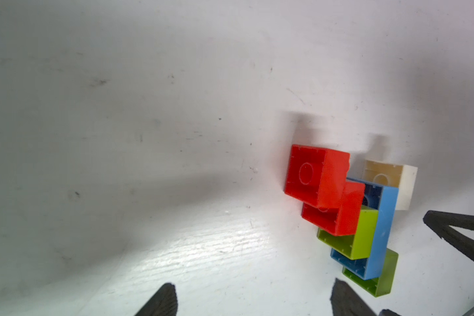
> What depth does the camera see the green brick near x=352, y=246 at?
14.4cm
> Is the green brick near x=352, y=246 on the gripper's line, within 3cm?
Nope
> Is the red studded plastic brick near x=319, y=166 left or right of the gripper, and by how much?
Right 3.6cm
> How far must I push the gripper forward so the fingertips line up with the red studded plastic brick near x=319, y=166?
5.0cm
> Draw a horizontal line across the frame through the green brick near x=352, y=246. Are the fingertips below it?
Yep
